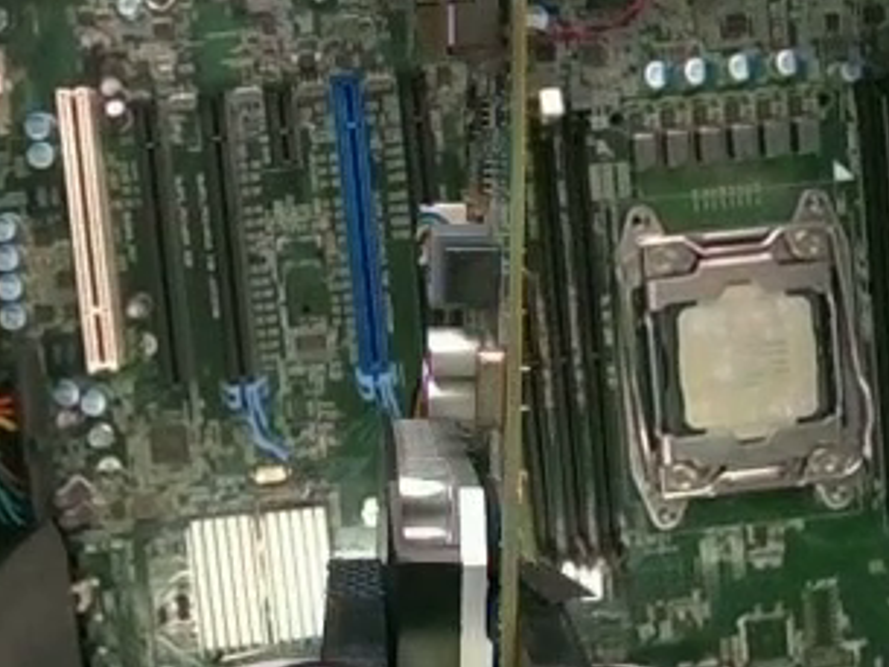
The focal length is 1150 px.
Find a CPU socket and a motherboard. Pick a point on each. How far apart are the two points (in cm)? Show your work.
CPU socket: pixel (747, 397), depth ≈ 35.8 cm
Motherboard: pixel (249, 202), depth ≈ 35.8 cm
Difference across the image ≈ 16.7 cm
Depth difference = 35.8 - 35.8 = 0.0 cm
Distance = √(difference across the image² + depth difference²) = √(16.7² + 0.0²) = 16.7 cm
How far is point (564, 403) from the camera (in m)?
0.36
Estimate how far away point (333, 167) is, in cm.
35.8
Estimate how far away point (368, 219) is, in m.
0.35
